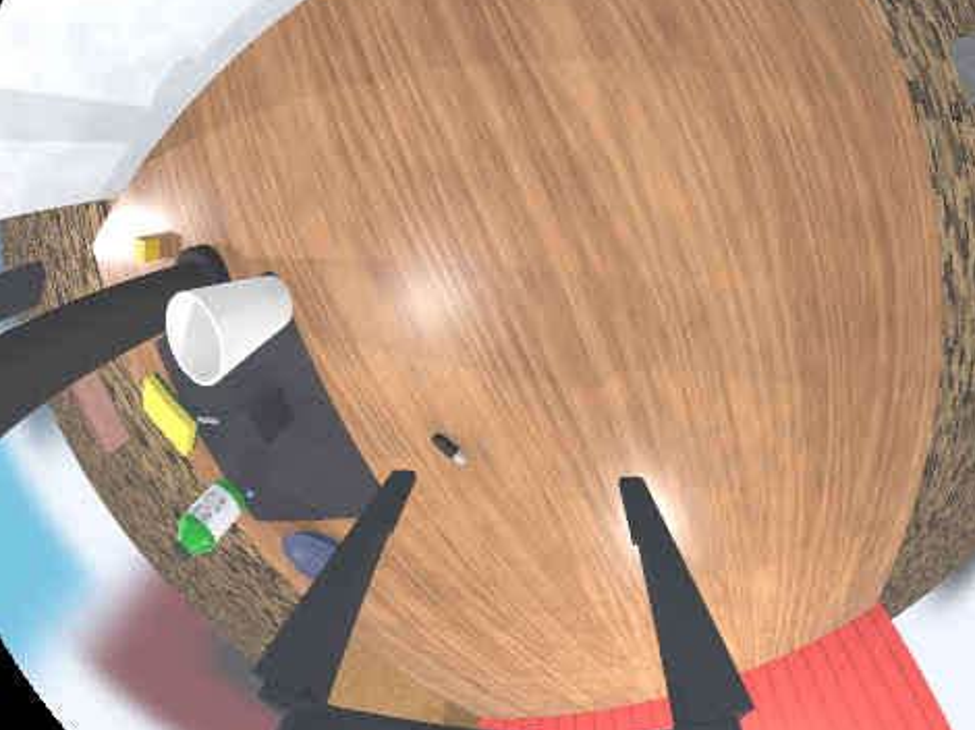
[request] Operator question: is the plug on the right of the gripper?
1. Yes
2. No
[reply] 2
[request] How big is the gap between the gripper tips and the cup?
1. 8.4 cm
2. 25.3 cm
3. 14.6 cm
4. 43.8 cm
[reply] 2
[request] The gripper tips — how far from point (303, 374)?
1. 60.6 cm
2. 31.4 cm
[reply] 2
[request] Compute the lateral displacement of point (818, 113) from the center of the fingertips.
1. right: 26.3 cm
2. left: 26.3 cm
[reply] 1
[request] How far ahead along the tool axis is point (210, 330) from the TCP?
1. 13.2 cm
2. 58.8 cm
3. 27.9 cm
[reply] 1
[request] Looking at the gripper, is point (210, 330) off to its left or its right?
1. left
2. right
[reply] 1
